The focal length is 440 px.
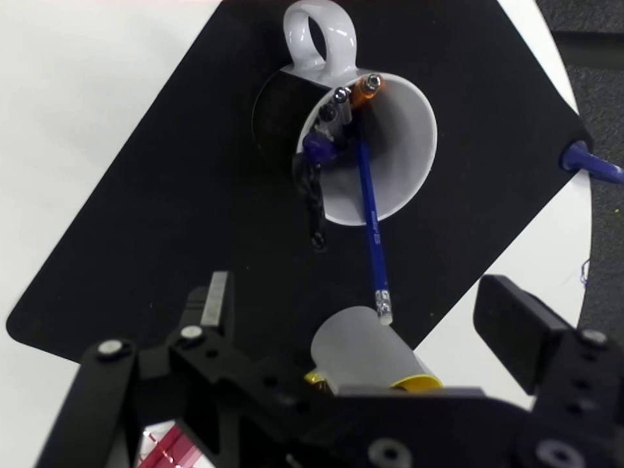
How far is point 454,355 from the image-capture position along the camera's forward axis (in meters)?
0.539

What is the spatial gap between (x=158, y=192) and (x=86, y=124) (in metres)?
0.067

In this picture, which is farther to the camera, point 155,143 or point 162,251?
point 162,251

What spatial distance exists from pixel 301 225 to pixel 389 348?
0.130m

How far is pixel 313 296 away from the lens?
0.417 m

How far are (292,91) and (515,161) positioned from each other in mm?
263

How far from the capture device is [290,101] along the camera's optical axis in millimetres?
272

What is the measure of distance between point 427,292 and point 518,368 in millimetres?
336

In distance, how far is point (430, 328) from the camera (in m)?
0.501

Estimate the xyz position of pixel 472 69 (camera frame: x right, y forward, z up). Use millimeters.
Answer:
(130, 380, 135)

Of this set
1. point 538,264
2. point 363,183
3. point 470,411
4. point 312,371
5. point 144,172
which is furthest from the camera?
point 538,264

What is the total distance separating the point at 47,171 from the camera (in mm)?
284

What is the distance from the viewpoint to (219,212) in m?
0.346

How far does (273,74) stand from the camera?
12.49 inches

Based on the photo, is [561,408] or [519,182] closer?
[561,408]

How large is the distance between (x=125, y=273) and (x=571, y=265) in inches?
19.29

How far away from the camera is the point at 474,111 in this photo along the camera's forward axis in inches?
15.69

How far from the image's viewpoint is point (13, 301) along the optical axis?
311 millimetres

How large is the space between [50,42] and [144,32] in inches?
2.23

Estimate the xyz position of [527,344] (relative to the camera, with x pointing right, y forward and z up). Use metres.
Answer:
(0.062, 0.137, -0.032)

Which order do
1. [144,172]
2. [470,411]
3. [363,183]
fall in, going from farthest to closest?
1. [144,172]
2. [363,183]
3. [470,411]

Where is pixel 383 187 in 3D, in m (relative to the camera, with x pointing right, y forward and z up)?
(0.046, 0.300, 0.031)
